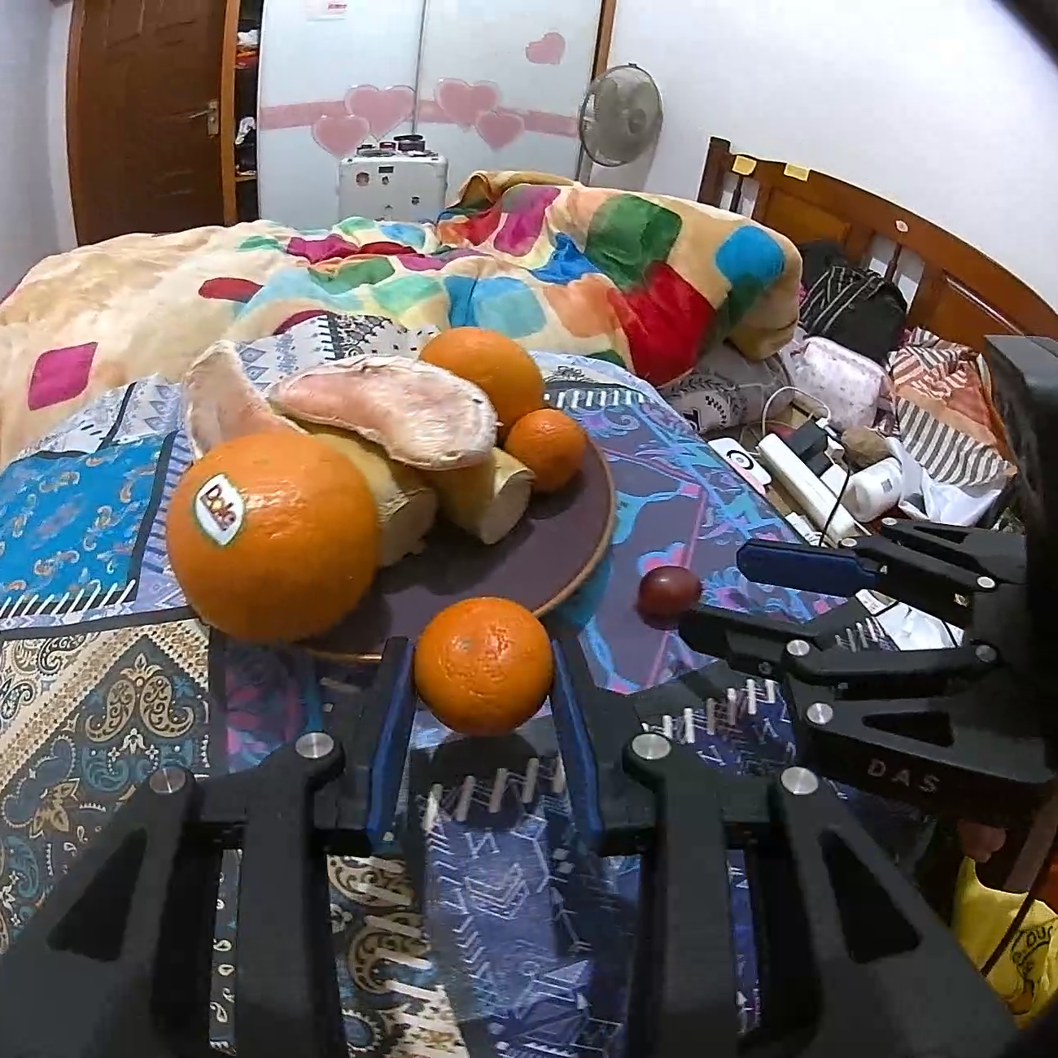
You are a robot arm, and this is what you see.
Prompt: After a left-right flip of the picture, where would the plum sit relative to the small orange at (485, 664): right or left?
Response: Left.

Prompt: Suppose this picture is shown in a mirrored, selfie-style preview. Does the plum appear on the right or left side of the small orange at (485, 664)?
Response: Left.

